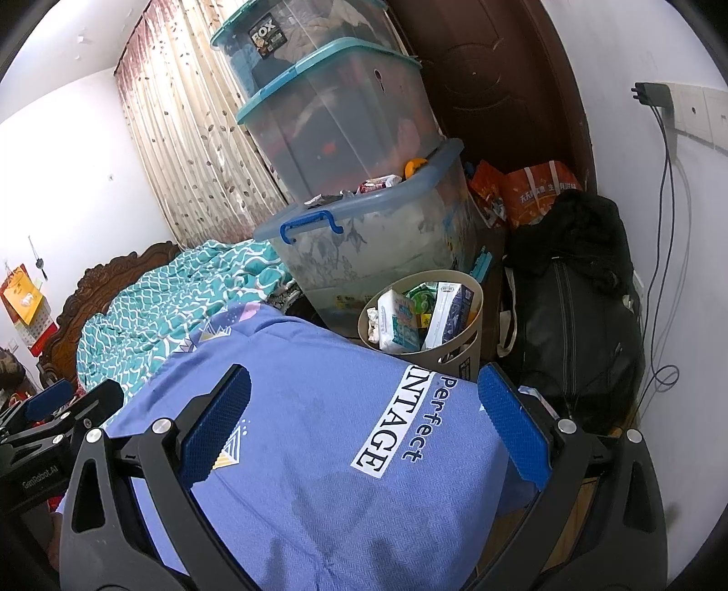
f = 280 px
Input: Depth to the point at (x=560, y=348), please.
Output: Approximately 49.2 cm.
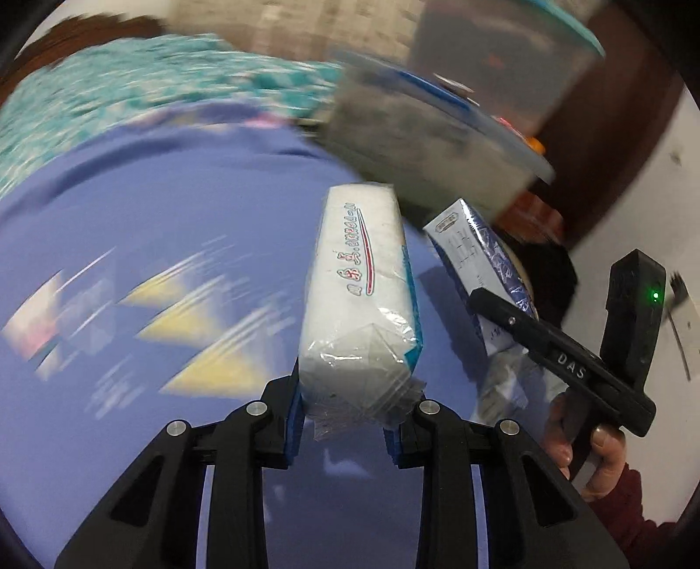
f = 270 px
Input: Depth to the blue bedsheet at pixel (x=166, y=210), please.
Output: Approximately 22.2 cm.
